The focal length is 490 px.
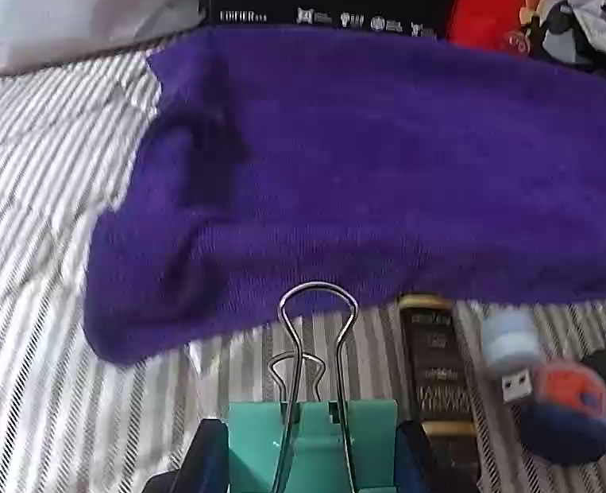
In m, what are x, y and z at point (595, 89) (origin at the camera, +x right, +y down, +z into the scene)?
(0.237, -0.137, 0.336)

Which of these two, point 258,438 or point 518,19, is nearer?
point 258,438

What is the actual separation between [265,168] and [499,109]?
0.195 m

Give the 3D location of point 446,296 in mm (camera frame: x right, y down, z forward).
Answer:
(59, 20, 194)

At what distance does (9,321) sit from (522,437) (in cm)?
21.1

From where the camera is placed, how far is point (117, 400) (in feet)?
0.523

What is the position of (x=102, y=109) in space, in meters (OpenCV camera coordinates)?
(-0.133, -0.095, 0.299)

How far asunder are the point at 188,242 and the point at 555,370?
5.62 inches

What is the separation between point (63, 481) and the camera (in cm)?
13.5

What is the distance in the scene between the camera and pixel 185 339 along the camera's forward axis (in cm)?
17.7

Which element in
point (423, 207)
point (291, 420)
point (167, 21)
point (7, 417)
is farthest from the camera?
point (167, 21)

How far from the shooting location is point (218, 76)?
0.279 meters

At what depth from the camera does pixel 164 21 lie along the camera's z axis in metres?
0.359

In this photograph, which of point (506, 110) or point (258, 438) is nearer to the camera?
point (258, 438)

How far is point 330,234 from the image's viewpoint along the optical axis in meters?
0.174

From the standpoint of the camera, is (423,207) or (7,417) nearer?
(7,417)

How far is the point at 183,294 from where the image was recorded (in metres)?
0.165

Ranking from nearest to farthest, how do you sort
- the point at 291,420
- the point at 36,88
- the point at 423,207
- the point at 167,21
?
the point at 291,420 < the point at 423,207 < the point at 36,88 < the point at 167,21

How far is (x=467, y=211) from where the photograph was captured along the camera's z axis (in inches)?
9.57

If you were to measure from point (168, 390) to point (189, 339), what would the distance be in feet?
0.070

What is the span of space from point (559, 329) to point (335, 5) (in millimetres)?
320

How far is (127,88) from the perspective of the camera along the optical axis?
0.320 metres
